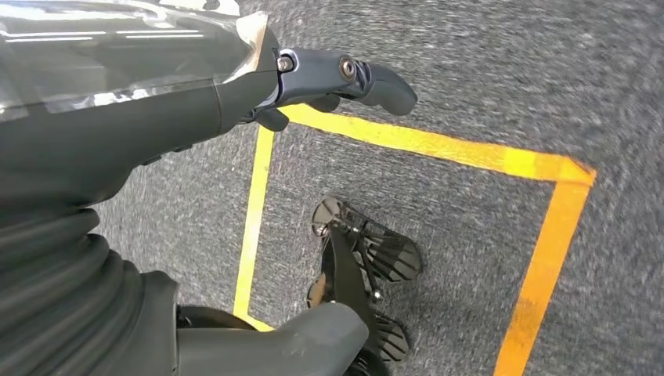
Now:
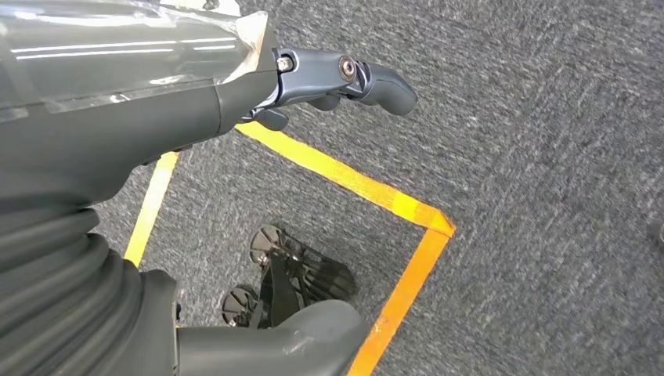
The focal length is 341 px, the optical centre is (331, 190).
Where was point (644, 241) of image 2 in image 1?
out of view
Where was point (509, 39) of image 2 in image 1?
out of view
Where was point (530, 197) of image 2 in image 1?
out of view
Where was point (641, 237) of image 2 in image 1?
out of view
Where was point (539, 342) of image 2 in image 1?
out of view
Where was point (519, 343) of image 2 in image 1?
out of view
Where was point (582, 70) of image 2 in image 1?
out of view
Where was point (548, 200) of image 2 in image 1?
out of view
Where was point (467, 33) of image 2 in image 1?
out of view
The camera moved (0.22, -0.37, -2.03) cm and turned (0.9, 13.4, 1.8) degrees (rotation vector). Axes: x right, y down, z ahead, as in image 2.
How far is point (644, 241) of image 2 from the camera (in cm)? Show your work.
In image 1: out of view, so can't triangulate
Depth by eye ≈ 30.3 cm
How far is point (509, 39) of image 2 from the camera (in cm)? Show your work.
In image 1: out of view, so can't triangulate
Depth by eye ≈ 29.4 cm
